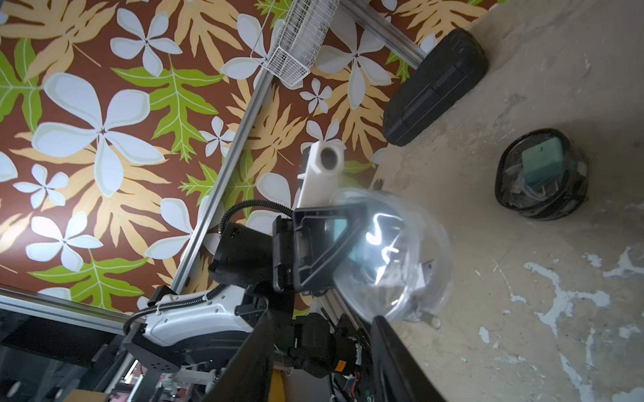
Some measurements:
Q1. Please verify whether the lens is less than 0.12m from the point at (252, 361).
A1. Yes.

Q2. How far back is the point at (554, 202) relative to the point at (276, 267), as seen by the camera? Round it.
A2. 0.05m.

Q3. Between the point at (305, 193) and the point at (500, 332), which is further from where the shot was taken?
A3. The point at (500, 332).

Q4. What is the distance between the camera and the point at (57, 194)? Round it.
A4. 0.54m.

